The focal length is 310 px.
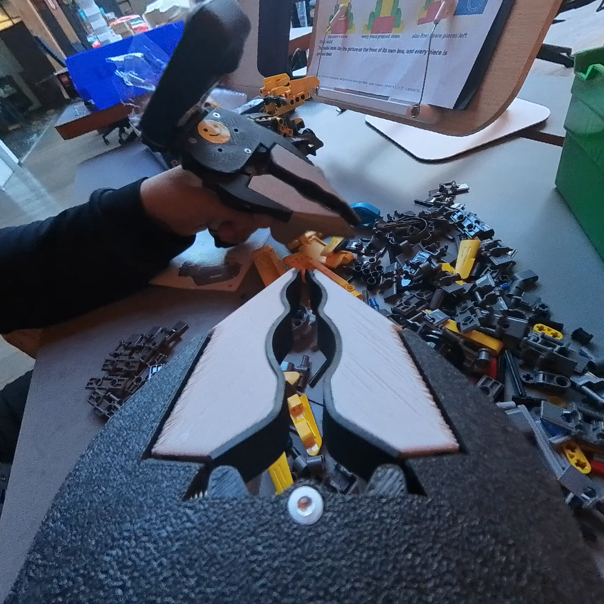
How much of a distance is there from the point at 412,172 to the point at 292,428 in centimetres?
32.8

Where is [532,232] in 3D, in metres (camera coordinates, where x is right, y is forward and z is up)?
(0.194, 0.262, 0.058)

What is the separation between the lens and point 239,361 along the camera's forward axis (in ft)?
0.281

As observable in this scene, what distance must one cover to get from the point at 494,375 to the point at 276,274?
0.197 meters

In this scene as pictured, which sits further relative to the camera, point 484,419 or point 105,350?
point 105,350

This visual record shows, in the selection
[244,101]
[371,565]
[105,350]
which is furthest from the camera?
[244,101]

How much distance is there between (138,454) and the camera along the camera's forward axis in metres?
0.063

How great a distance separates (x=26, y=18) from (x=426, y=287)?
5.753m

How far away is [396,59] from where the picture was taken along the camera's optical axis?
33.7 cm

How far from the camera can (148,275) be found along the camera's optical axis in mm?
341

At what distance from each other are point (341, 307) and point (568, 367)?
153mm

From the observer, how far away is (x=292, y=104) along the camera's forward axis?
0.375 metres

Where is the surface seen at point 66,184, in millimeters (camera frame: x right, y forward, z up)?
(-2399, 3251, 1192)

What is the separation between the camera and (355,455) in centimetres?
7.0

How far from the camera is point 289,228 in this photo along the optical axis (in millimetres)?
281

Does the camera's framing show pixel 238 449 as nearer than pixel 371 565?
No

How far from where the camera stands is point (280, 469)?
17.4cm

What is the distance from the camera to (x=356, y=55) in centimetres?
38.7

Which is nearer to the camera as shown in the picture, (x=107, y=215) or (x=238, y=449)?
(x=238, y=449)

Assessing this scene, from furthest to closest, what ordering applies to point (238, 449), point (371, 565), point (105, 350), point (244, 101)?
point (244, 101) → point (105, 350) → point (238, 449) → point (371, 565)

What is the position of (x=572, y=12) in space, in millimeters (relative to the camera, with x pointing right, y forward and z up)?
(2134, 2465, 2278)

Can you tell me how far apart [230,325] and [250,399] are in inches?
1.24

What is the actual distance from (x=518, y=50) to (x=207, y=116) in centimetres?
25.3
